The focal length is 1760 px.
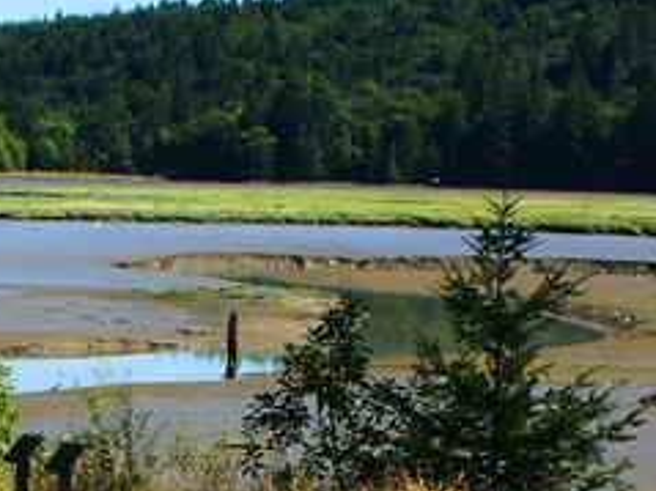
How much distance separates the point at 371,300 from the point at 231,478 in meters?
36.8

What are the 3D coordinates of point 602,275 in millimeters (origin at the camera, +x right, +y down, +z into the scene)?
(8515, 942, 58664)

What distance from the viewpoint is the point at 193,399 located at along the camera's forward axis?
27321mm

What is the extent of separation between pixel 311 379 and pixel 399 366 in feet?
66.2

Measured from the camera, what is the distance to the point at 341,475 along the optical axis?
1248cm

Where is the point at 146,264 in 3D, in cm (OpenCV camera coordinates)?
(-603, 66, 5900)

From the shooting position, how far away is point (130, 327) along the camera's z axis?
39.0 meters

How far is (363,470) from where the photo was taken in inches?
484

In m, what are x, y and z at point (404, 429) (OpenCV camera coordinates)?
(0.51, 1.27, 12.56)

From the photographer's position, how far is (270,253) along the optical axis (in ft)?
214

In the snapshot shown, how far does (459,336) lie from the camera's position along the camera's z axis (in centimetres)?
1267

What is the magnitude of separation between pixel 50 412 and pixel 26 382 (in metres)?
4.24

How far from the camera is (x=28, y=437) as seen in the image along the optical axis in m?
10.1

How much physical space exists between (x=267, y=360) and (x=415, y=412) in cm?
2177

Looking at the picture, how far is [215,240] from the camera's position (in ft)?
244

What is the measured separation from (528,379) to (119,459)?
10.1 feet

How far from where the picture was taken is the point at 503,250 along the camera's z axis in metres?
12.4

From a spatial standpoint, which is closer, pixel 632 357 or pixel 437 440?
pixel 437 440

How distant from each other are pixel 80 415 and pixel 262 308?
20.4 m
